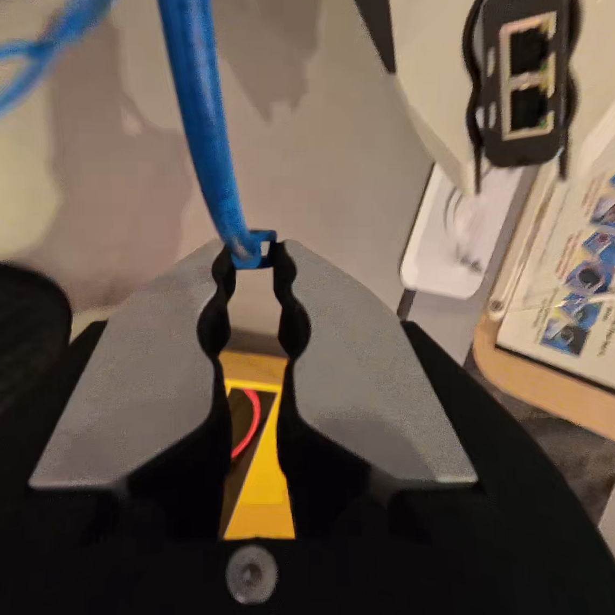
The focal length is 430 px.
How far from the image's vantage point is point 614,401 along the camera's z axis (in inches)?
16.35

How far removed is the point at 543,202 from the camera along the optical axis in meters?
0.426

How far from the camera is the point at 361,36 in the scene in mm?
416

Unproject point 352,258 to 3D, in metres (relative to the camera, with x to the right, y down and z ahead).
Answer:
(0.046, -0.060, 0.507)

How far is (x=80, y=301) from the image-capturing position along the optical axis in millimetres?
350

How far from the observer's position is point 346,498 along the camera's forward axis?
0.237 feet

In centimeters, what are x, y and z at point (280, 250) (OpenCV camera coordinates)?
(-0.9, -1.7, 12.0)

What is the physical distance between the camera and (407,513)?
0.216 ft

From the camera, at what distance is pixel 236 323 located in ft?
1.468

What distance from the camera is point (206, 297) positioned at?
0.331 ft

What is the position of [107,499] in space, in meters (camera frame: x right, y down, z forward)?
(-0.029, 0.027, 0.062)

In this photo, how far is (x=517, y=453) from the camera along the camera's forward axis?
7.5 centimetres
